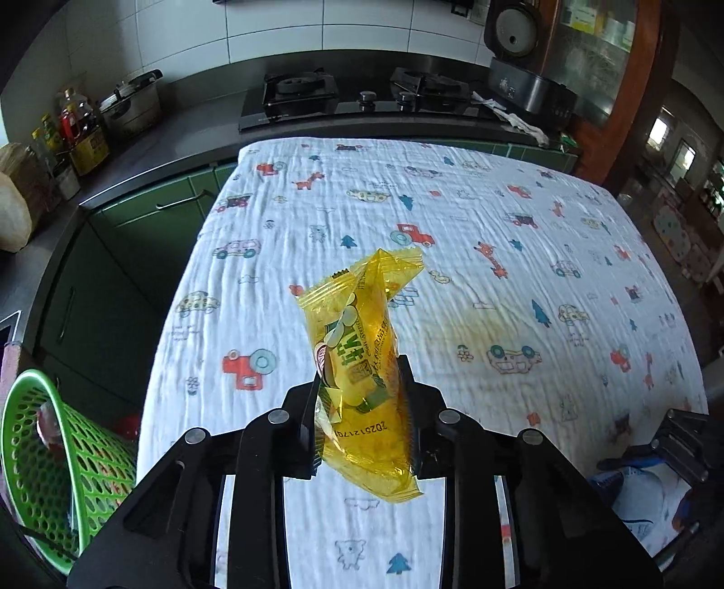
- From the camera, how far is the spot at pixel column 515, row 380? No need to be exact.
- approximately 0.20 m
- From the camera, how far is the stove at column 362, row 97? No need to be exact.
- approximately 0.57 m
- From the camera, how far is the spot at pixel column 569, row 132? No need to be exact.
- approximately 0.73 m
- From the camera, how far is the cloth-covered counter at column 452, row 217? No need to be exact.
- approximately 0.31 m
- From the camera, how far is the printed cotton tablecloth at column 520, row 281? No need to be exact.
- approximately 0.26 m
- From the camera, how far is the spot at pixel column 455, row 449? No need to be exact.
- approximately 0.06 m
